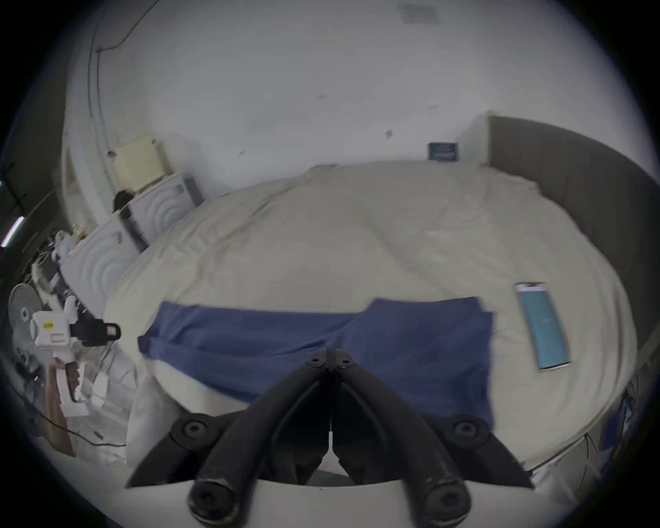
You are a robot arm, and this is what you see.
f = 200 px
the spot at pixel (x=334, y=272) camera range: 387 mm
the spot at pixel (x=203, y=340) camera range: 308 mm
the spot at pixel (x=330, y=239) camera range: 477 mm
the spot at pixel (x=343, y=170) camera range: 937 mm
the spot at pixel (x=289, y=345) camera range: 277 mm
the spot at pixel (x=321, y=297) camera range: 347 mm
